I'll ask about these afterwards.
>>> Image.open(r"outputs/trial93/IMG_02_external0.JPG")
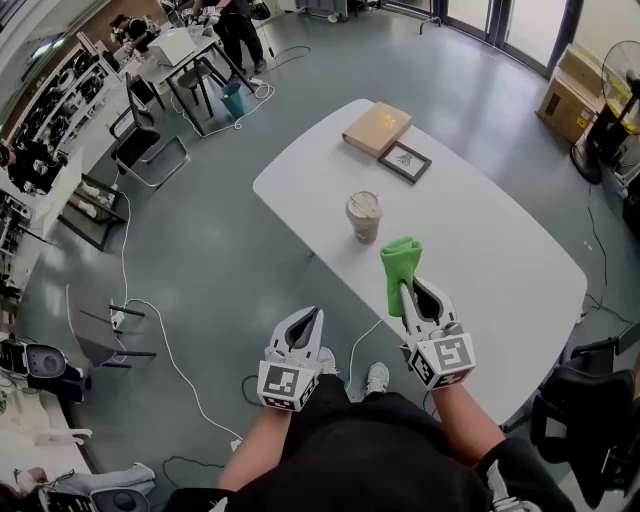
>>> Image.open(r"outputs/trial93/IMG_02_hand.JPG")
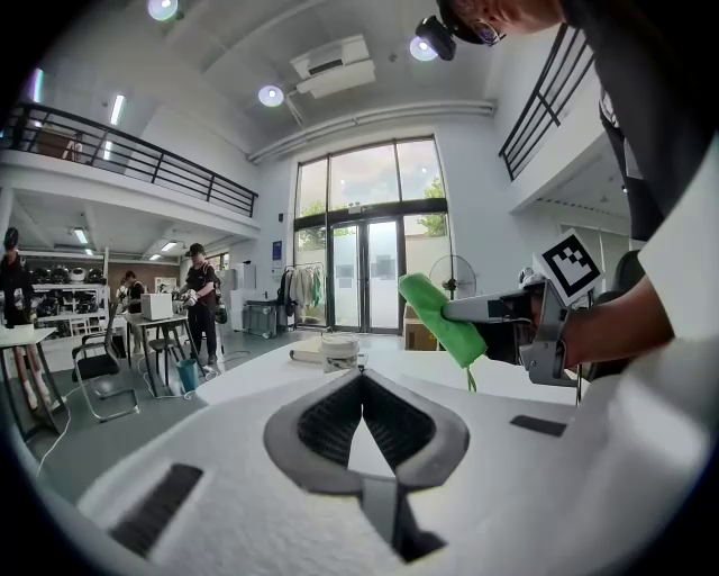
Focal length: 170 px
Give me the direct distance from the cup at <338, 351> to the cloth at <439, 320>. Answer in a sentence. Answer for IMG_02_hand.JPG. It comes to 20 cm.
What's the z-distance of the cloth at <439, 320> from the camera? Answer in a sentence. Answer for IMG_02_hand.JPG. The cloth at <439, 320> sits about 21 cm away.
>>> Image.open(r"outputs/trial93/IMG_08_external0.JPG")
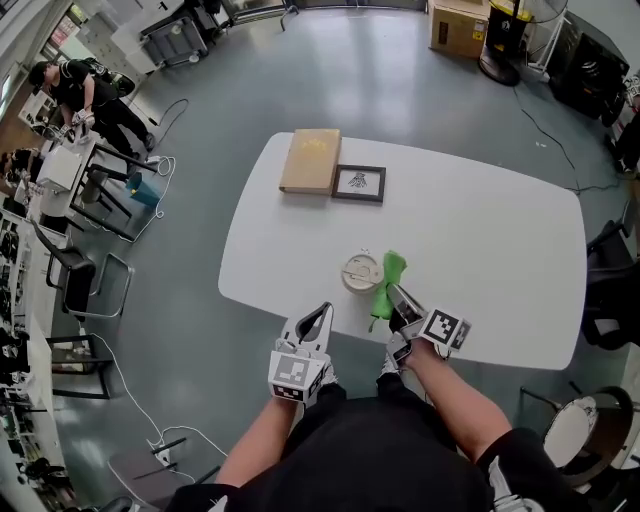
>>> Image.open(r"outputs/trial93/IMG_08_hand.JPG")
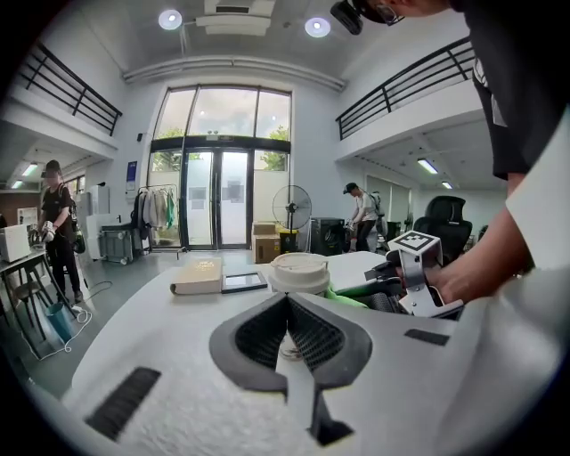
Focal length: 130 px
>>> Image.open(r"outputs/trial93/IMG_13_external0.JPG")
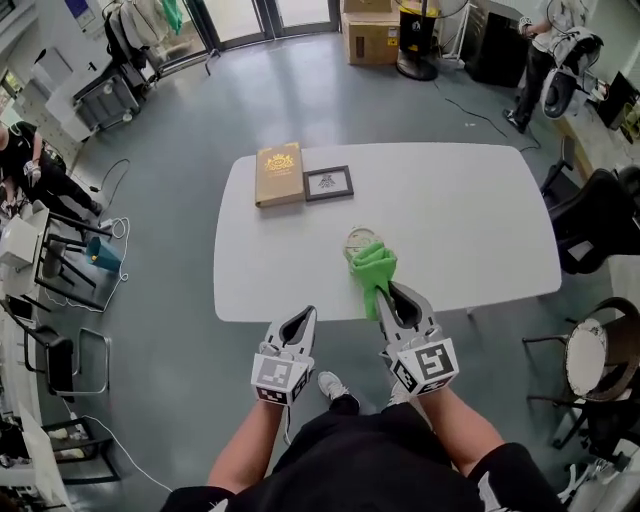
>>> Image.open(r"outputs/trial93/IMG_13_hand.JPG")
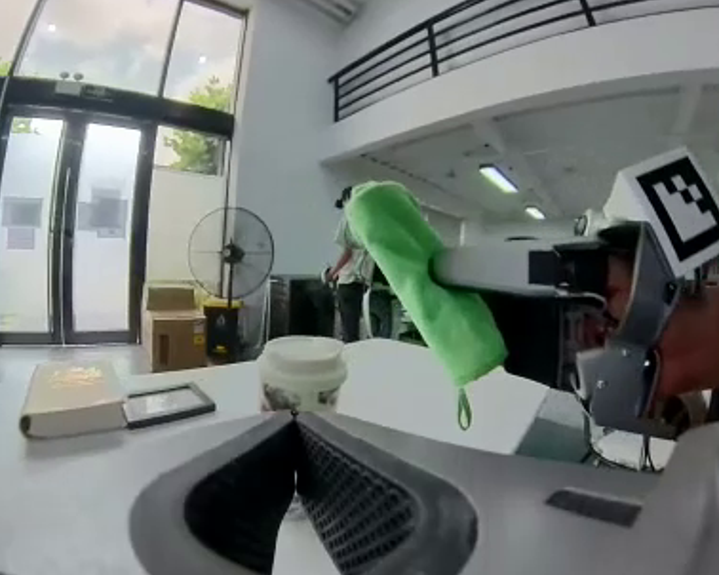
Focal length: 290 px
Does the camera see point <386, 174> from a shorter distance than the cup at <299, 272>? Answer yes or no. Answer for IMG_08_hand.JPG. No
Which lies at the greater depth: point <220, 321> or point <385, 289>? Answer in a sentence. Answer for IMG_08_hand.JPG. My answer is point <220, 321>.
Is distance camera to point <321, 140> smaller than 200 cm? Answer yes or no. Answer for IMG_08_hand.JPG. No
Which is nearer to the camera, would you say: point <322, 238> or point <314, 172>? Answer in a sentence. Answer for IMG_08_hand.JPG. That would be point <322, 238>.
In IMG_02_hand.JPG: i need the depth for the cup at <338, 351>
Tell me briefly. Approximately 32 cm.
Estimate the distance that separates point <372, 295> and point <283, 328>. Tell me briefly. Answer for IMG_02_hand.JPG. Straight line: 215 cm.
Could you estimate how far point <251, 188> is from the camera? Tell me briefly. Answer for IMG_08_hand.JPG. Looks like 299 cm.
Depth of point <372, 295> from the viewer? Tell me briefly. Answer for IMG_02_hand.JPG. Maybe 344 cm.
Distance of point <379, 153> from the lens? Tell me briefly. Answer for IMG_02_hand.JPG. 334 cm, roughly.
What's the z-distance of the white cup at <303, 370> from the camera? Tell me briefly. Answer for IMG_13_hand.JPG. Estimated at 24 cm.
